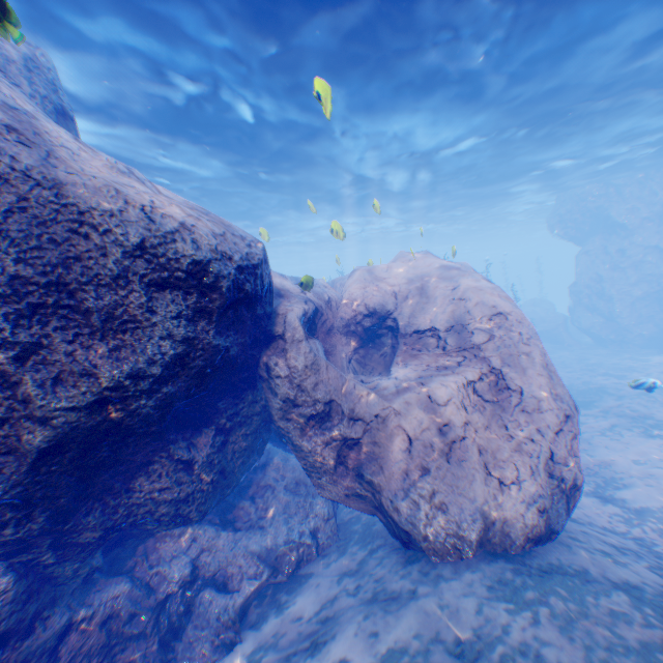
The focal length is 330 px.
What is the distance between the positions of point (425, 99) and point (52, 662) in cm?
1690

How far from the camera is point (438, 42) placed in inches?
372

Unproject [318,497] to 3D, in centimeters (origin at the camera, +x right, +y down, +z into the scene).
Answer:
(-30, 388, 773)

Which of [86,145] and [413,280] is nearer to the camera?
[86,145]

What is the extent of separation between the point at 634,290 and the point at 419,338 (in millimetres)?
26299

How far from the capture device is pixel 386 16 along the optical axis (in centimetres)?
838

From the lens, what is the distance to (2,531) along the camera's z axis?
12.3 ft

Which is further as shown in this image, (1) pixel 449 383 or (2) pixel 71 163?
(1) pixel 449 383

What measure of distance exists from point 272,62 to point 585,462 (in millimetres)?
15307

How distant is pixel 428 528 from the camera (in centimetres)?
520

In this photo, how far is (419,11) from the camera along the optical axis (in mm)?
8336

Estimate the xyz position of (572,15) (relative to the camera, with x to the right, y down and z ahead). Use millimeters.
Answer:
(6448, -8473, 8875)

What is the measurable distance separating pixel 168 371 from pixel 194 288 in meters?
1.11

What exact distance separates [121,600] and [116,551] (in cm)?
82

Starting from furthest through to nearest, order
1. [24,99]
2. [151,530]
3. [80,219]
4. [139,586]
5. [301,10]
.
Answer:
[301,10] > [151,530] > [139,586] > [24,99] > [80,219]

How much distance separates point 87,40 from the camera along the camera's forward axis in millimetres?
8320

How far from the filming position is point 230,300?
15.0 ft

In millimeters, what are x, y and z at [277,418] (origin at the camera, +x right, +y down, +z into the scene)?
(-1031, 1640, 6285)

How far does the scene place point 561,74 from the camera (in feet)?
37.6

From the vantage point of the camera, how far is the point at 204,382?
4.93m

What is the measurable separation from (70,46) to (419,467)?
42.2ft

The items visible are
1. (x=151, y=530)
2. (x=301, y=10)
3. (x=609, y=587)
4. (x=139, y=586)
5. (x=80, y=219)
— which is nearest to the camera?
(x=80, y=219)

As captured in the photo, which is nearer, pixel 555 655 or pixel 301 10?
pixel 555 655
